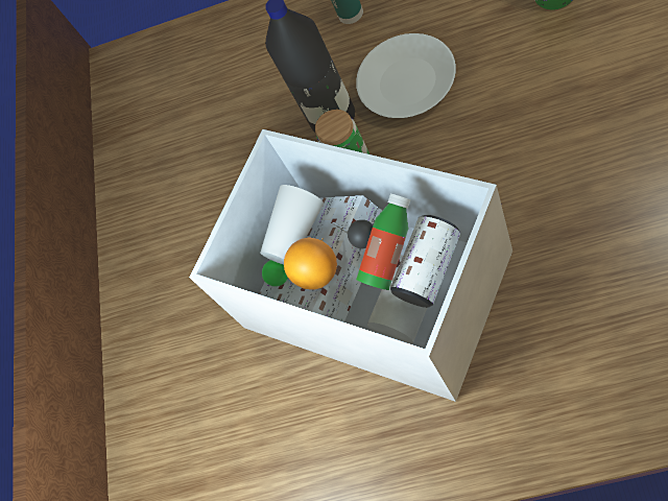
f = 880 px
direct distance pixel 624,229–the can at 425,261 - 0.34 m
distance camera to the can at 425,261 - 1.25 m
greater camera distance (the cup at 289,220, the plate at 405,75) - The plate
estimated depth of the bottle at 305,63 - 1.40 m
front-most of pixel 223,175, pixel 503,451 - Pixel 503,451
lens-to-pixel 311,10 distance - 1.73 m
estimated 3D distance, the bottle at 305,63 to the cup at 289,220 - 0.27 m
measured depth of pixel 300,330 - 1.31 m
